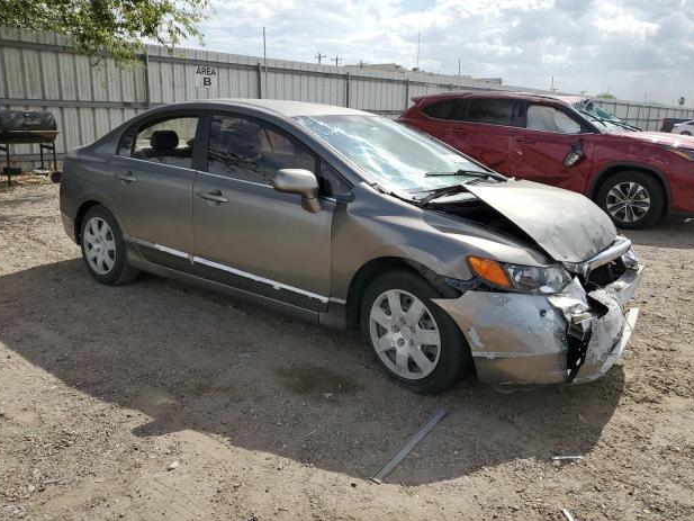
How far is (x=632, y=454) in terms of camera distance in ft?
10.1

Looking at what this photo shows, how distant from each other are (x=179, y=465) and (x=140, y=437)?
13.3 inches

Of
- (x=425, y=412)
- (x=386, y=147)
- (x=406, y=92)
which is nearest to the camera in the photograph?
(x=425, y=412)

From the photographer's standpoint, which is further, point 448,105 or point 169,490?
point 448,105

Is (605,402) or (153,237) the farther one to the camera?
(153,237)

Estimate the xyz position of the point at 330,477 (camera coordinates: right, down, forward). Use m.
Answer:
(-0.08, 0.99, 2.84)

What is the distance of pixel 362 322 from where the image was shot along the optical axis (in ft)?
12.3

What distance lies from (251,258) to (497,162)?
573 centimetres

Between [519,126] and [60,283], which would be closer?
[60,283]

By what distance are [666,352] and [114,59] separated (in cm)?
1169

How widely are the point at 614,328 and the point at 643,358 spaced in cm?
99

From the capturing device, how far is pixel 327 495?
2.71 metres

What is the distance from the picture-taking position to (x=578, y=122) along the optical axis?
27.8 feet

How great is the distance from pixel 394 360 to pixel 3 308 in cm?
317

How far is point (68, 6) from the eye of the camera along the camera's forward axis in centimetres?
1083

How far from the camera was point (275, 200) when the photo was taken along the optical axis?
404cm

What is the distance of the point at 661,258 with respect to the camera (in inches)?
268

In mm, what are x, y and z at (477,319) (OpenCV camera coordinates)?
(672, 301, 3202)

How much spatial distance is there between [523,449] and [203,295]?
302 cm

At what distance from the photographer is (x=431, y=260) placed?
336 centimetres

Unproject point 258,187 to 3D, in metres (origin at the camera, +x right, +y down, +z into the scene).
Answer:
(-0.59, -0.49, 4.15)

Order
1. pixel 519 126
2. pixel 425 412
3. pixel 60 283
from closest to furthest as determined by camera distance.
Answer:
1. pixel 425 412
2. pixel 60 283
3. pixel 519 126

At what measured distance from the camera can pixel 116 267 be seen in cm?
520
